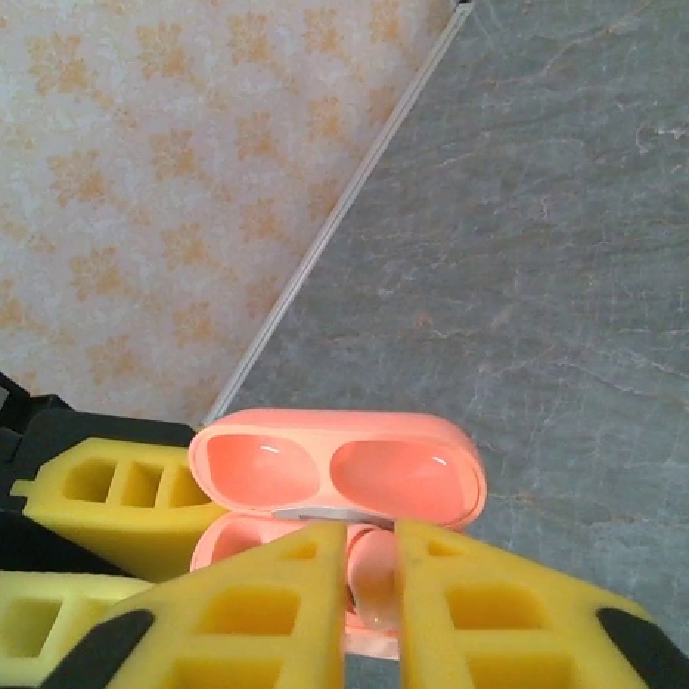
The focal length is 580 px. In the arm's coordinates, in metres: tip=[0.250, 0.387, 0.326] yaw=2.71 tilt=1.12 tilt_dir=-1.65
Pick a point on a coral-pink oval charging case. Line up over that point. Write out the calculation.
Coral-pink oval charging case: at (284, 468)
Spot straight below the gripper: (391, 552)
Gap right in the picture: about -0.024 m
Gap up in the picture: about 0.019 m
Picture right, in the arm's axes = (cos(yaw), sin(yaw)) = (cos(2.71), sin(2.71)) = (-0.908, 0.418)
Picture up, in the arm's axes = (-sin(yaw), cos(yaw)) = (-0.418, -0.908)
Move = gap right * picture right + gap up * picture up = -0.024 * (-0.908, 0.418) + 0.019 * (-0.418, -0.908) = (0.014, -0.027) m
New position = tip + move = (0.250, 0.387) + (0.014, -0.027) = (0.264, 0.360) m
Distance to move = sqrt(0.014^2 + (-0.027)^2) = 0.030 m
Already lined up (within 0.02 m)? 0.030 >= 0.02, so no
